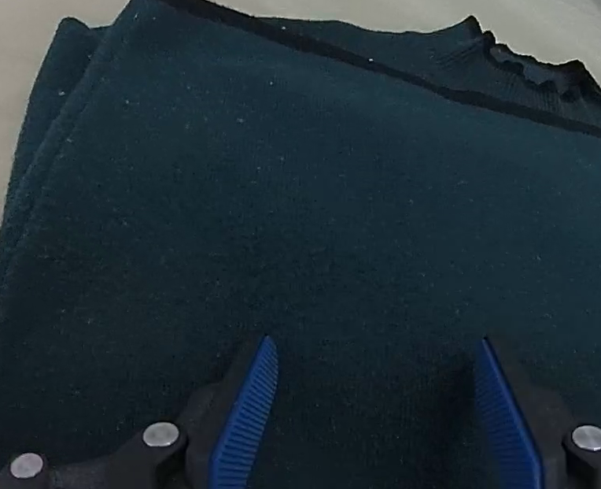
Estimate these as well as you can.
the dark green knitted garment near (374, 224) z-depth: 156 mm
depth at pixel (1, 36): 185 mm
